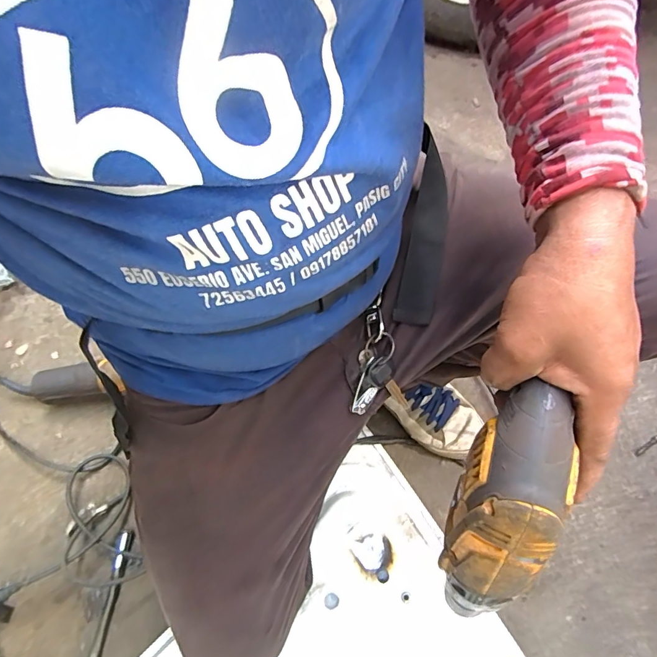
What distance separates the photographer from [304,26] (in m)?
0.187

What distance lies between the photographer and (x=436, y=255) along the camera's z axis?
1.249ft

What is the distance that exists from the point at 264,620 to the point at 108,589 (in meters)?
0.292

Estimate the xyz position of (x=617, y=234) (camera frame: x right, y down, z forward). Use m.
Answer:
(0.138, -0.044, 0.196)

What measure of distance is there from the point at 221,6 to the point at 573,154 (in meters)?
0.163

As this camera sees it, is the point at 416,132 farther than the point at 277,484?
No

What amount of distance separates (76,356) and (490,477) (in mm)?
743

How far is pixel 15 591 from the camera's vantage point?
22.51 inches

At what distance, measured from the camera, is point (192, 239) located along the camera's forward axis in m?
0.230

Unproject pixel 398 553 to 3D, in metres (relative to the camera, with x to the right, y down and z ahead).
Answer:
(0.095, 0.298, 0.537)

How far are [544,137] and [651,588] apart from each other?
2.081 feet

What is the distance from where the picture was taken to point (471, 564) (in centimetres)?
26.1

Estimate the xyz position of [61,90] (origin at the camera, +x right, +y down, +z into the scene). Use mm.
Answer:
(-90, -81, 167)

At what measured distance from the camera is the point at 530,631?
20.20 inches

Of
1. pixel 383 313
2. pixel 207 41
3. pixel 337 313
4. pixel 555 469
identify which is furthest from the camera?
pixel 383 313

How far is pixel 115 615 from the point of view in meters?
0.571

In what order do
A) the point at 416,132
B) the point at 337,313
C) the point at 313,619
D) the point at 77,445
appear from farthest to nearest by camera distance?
the point at 77,445 → the point at 313,619 → the point at 337,313 → the point at 416,132

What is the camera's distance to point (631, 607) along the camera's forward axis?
0.512 meters

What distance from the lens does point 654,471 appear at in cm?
61.3

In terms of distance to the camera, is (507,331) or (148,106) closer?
(148,106)

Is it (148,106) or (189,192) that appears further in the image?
(189,192)

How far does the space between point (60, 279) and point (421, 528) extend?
0.508m

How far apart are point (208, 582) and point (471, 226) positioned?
0.402 m
